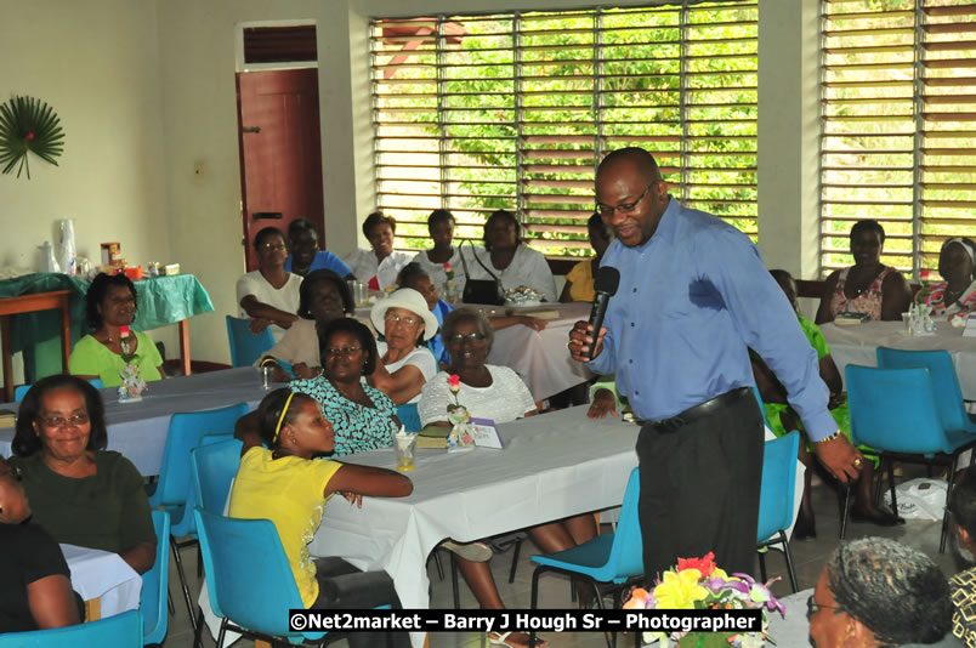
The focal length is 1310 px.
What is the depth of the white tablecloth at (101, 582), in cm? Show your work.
Edges: (71, 581), (142, 581)
Real size ≈ 20.6 cm
Size in the image = 142 − 71 = 71 px
Depth = focal length × real size / size in the image = 1310 × 20.6 / 71 = 380.1 cm
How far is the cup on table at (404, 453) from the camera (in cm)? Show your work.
Edges: (403, 429), (402, 472)
Real size ≈ 15.3 cm
Size in the image = √((403 − 402)² + (472 − 429)²) = 43 px
Depth = focal length × real size / size in the image = 1310 × 15.3 / 43 = 466.1 cm
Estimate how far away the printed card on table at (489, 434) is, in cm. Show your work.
Edges: (473, 437), (502, 437)
Real size ≈ 11.0 cm
Size in the image = 502 − 473 = 29 px
Depth = focal length × real size / size in the image = 1310 × 11.0 / 29 = 496.9 cm
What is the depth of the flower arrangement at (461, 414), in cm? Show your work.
Edges: (456, 374), (458, 450)
Real size ≈ 29.1 cm
Size in the image = √((458 − 456)² + (450 − 374)²) = 76 px
Depth = focal length × real size / size in the image = 1310 × 29.1 / 76 = 501.6 cm
